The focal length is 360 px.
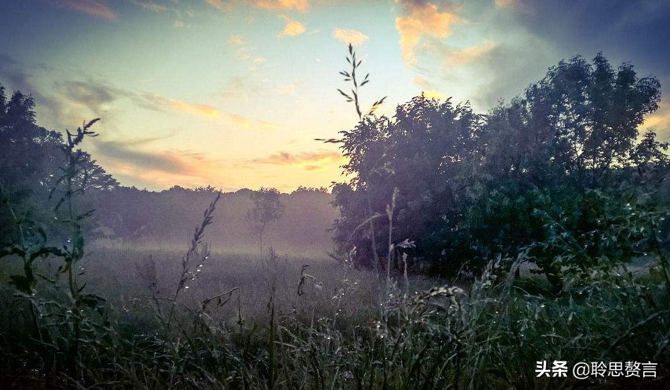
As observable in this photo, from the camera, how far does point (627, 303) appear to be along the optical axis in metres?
2.51

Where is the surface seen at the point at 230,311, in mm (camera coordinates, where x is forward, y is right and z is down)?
(7844, -2306, 2564)

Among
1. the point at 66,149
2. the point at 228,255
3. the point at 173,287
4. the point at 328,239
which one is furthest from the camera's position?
the point at 328,239

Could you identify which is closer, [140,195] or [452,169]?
[452,169]

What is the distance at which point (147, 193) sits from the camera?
5844cm

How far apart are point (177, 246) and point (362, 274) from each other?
1286 inches

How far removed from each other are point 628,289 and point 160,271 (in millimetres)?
15598

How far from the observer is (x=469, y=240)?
14.8m

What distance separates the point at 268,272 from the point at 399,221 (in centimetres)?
663

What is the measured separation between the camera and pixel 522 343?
2.22 m

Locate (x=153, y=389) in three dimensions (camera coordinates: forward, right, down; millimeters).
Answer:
(2123, -1079, 1161)

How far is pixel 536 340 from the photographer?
8.96ft

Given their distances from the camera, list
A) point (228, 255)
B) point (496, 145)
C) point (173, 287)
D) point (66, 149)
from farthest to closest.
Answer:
point (228, 255)
point (496, 145)
point (173, 287)
point (66, 149)

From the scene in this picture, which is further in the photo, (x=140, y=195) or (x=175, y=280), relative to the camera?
(x=140, y=195)

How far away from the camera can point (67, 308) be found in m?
1.74

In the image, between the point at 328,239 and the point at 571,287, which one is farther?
the point at 328,239

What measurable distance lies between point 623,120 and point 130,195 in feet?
177

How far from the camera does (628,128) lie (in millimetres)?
17141

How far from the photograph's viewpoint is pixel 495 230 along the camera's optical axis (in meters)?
14.2

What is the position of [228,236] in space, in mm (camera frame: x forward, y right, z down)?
(67812, -20306, 7887)

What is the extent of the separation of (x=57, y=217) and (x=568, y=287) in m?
3.66

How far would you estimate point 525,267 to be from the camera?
25844 millimetres

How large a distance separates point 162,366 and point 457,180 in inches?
527
